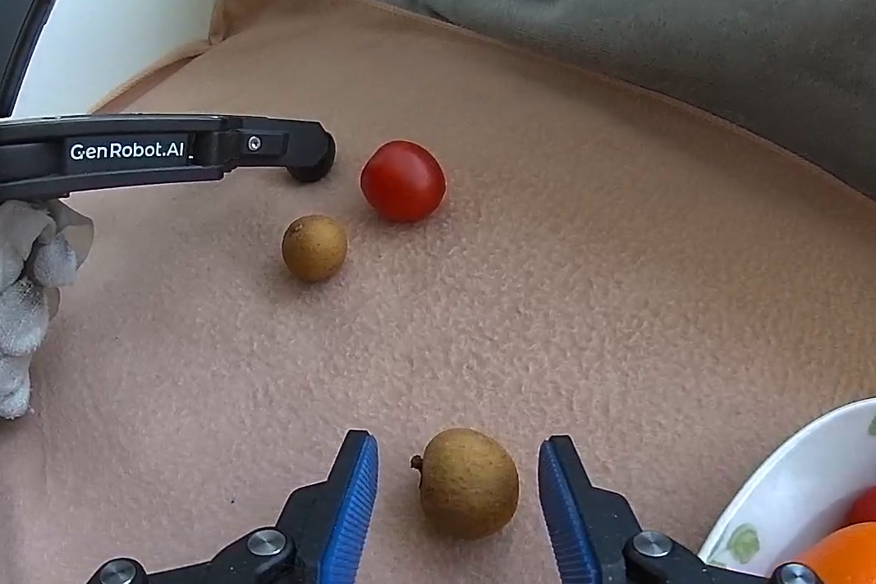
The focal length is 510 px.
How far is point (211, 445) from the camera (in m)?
0.152
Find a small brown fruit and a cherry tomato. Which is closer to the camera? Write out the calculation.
Small brown fruit: at (470, 473), depth ≈ 12.3 cm
Cherry tomato: at (401, 180), depth ≈ 19.0 cm
Comparison: 12.3 < 19.0
Closer: small brown fruit
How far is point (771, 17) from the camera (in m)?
0.151
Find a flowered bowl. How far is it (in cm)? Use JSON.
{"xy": [798, 498], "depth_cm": 11.1}
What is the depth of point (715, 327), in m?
0.167
